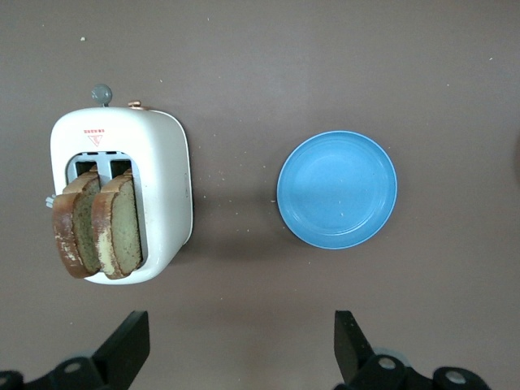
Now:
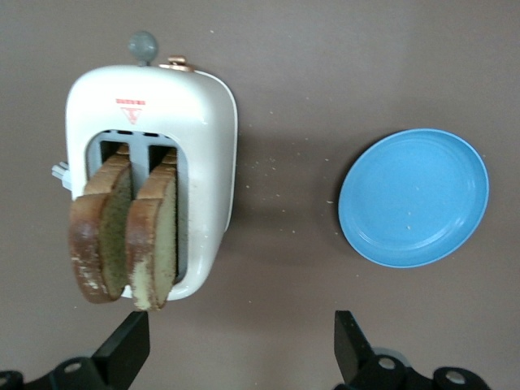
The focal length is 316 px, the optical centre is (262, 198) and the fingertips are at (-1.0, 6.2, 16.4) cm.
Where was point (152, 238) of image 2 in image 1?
[110, 215]
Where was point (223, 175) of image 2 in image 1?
[172, 181]
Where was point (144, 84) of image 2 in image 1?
[102, 117]
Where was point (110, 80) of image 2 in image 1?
[79, 117]
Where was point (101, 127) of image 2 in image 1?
[75, 151]
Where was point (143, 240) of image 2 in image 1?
[103, 217]
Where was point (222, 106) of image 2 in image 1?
[167, 130]
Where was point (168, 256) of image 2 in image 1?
[130, 240]
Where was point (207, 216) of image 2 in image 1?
[159, 209]
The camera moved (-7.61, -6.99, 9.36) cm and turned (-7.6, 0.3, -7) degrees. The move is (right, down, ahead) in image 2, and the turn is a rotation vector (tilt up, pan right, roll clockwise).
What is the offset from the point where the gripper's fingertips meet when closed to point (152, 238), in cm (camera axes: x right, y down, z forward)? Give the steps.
Same point in image 1: (110, 215)
Lens distortion: small
With the camera's turn undone = (110, 215) rotated by (7.6, -0.3, 7) degrees = (109, 154)
Parallax in y = 154 - 238 = -84 px
Pixels from centre = 154 - 198 = -44 px
Depth = (focal length * move down - pixels from centre * move ahead) / parallax = (316 * (-6.99) - (-44) * 9.36) / (-84) = (-2208.84 - (-411.84)) / (-84) = -1797 / (-84) = 21.4 cm
Right of the camera = (x - centre x) * depth / focal length = (152 - 262) * 21.4 / 316 = -7.4 cm
Down from the camera = (y - centre y) * depth / focal length = (238 - 198) * 21.4 / 316 = 2.7 cm
From the fingertips = (right, down, depth) - fingertips = (-7.4, 2.7, 21.4) - (-1.0, 6.2, 16.4) = (-6.4, -3.5, 5.0) cm
If I closed now, would that point be between the fingertips? no
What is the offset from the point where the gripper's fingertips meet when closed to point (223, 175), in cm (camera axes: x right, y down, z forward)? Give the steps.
Same point in image 1: (172, 181)
Lens distortion: small
With the camera's turn undone = (172, 181) rotated by (7.6, -0.3, 7) degrees = (174, 127)
Parallax in x = 174 - 223 = -49 px
Pixels from centre = 174 - 262 = -88 px
Depth = (focal length * move right - pixels from centre * move ahead) / parallax = (316 * (-7.61) - (-88) * 9.36) / (-49) = (-2404.76 - (-823.68)) / (-49) = -1581.08 / (-49) = 32.3 cm
Right of the camera = (x - centre x) * depth / focal length = (223 - 262) * 32.3 / 316 = -4.0 cm
Down from the camera = (y - centre y) * depth / focal length = (175 - 198) * 32.3 / 316 = -2.4 cm
From the fingertips = (right, down, depth) - fingertips = (-4.0, -2.4, 32.3) - (-1.0, 6.2, 16.4) = (-3.0, -8.6, 15.9) cm
If I closed now, would that point be between the fingertips? no
